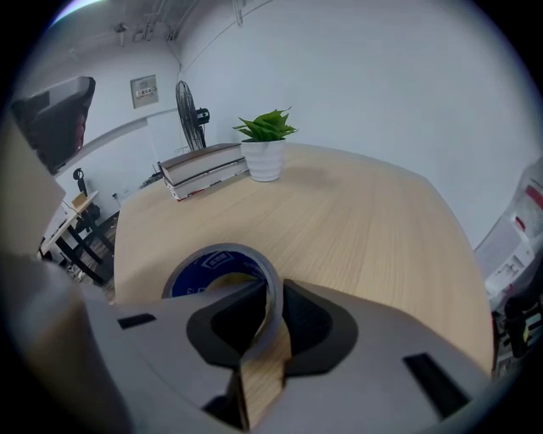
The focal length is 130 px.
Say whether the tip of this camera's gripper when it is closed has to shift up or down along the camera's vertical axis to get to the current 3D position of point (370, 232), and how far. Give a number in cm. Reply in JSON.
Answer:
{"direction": "up", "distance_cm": 2.5}

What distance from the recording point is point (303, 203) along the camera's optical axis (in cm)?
25.2

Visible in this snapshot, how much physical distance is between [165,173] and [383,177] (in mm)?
687

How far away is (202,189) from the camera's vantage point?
30.7 centimetres

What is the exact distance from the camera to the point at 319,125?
75.7 centimetres

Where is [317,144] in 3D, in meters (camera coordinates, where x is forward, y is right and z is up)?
(0.841, 0.326, 0.526)

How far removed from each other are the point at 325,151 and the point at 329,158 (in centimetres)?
14.0

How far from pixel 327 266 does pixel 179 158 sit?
41.4 cm

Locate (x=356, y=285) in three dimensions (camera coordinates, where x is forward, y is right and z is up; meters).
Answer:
(0.123, 0.097, -0.080)

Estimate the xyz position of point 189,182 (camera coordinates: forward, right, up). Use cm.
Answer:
(27.4, -20.3, 8.1)

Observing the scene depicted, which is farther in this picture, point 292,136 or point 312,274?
point 292,136

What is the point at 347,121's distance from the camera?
2.062 feet

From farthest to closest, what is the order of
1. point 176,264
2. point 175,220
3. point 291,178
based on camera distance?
1. point 291,178
2. point 175,220
3. point 176,264

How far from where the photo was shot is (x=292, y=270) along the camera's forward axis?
143mm

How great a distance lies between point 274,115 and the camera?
0.228m

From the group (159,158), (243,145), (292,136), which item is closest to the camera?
(243,145)

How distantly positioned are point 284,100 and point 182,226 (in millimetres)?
1112

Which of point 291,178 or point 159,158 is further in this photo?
point 159,158

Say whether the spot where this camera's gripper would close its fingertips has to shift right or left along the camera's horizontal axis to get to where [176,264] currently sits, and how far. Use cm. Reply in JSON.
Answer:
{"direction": "left", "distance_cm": 12.7}

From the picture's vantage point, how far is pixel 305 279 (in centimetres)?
13.3

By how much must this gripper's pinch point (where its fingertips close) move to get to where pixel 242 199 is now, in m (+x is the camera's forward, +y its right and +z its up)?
(0.159, -0.059, 0.088)

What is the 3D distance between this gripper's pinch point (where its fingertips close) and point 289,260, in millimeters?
55

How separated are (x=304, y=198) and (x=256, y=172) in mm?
135

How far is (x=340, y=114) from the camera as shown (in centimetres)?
62.9

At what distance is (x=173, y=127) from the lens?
1740 millimetres

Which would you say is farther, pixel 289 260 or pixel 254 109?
pixel 254 109

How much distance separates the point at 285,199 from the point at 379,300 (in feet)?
0.740
